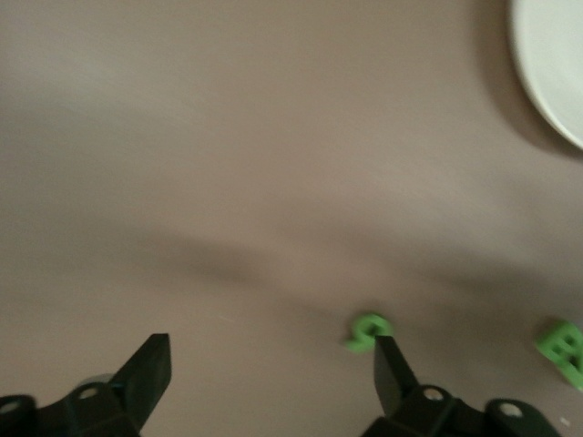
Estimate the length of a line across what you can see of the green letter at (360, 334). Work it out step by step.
Actual span ~ 3.5 cm
Edge pixels: (346, 344), (384, 318)
Span in pixels = sqrt((384 - 346)**2 + (344 - 318)**2) = 46 px
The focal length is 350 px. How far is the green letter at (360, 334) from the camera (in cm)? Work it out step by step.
Depth = focal length * actual span / span in pixels = 350 * 3.5 / 46 = 26.6 cm
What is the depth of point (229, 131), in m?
0.23
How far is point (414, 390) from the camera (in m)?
0.11
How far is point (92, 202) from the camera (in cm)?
23.3
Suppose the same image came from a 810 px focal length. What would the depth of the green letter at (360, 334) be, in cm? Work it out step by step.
Depth = focal length * actual span / span in pixels = 810 * 3.5 / 46 = 61.6 cm
